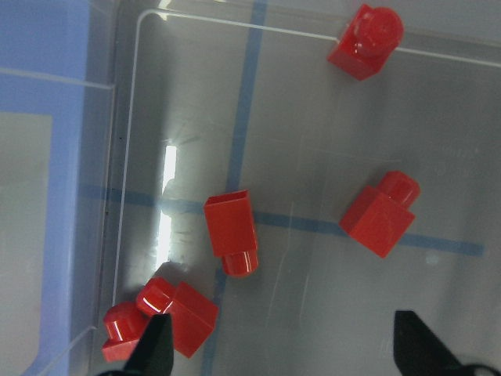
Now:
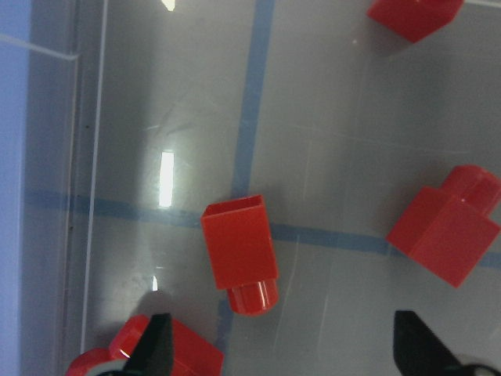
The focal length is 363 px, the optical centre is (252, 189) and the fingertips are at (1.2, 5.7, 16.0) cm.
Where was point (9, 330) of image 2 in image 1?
[65, 285]
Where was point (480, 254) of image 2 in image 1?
[400, 235]
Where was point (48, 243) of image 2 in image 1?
[91, 223]
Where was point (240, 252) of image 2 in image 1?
[231, 230]
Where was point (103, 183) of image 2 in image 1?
[132, 180]
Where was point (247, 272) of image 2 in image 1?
[236, 244]
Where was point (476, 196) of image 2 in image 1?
[398, 194]
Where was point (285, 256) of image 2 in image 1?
[266, 235]
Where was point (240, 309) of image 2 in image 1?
[230, 271]
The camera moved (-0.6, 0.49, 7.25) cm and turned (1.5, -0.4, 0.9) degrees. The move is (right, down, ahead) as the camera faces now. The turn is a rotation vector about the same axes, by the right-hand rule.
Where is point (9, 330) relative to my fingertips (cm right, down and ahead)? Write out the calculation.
In image 1: (65, 285)
Lens distortion: small
With the camera's turn undone = (65, 285) rotated by (-1.5, 0.4, -0.9) degrees = (68, 298)
Disparity in x = 68 - 9 = 59 px
Pixels from centre = 68 - 252 = -184 px
Depth = (focal length * move right - pixels from centre * move ahead) / disparity = (363 * (-0.6) - (-184) * 7.25) / 59 = (-217.8 - (-1334)) / 59 = 1116.2 / 59 = 18.9 cm
Right of the camera = (x - centre x) * depth / focal length = (9 - 252) * 18.9 / 363 = -12.7 cm
Down from the camera = (y - centre y) * depth / focal length = (330 - 189) * 18.9 / 363 = 7.3 cm
Offset = (right, down, depth) - fingertips = (-12.7, 7.3, 18.9) - (1.2, 5.7, 16.0) = (-13.9, 1.6, 2.9) cm
Would closing now pinch that exact spot? no
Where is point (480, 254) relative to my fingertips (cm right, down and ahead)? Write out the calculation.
In image 1: (400, 235)
Lens distortion: small
With the camera's turn undone = (400, 235) rotated by (-1.5, 0.4, -0.9) degrees = (404, 242)
Disparity in x = 404 - 480 = -76 px
Pixels from centre = 404 - 252 = 152 px
Depth = (focal length * move right - pixels from centre * move ahead) / disparity = (363 * (-0.6) - 152 * 7.25) / (-76) = (-217.8 - 1102) / (-76) = -1319.8 / (-76) = 17.4 cm
Right of the camera = (x - centre x) * depth / focal length = (480 - 252) * 17.4 / 363 = 10.9 cm
Down from the camera = (y - centre y) * depth / focal length = (254 - 189) * 17.4 / 363 = 3.1 cm
Offset = (right, down, depth) - fingertips = (10.9, 3.1, 17.4) - (1.2, 5.7, 16.0) = (9.7, -2.6, 1.4) cm
Would closing now pinch that exact spot? no
